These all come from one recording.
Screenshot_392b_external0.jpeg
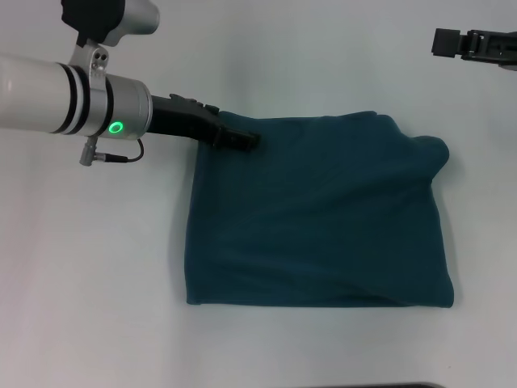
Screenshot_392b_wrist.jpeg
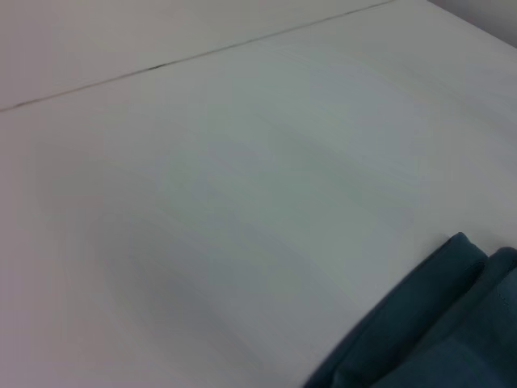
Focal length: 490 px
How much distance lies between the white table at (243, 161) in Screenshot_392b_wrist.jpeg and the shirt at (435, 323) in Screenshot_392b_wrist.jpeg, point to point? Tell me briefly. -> Best guess: 160 mm.
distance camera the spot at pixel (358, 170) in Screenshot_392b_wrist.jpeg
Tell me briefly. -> I'd say 369 mm.
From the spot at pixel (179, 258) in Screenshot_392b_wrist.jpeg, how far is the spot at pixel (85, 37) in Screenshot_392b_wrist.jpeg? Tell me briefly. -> Looks like 234 mm.
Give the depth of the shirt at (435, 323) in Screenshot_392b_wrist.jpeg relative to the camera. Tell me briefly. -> Around 269 mm.
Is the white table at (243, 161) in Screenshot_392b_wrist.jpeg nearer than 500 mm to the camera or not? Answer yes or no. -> yes
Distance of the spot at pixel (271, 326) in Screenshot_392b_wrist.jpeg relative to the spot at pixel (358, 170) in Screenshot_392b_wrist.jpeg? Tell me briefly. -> It's about 161 mm.
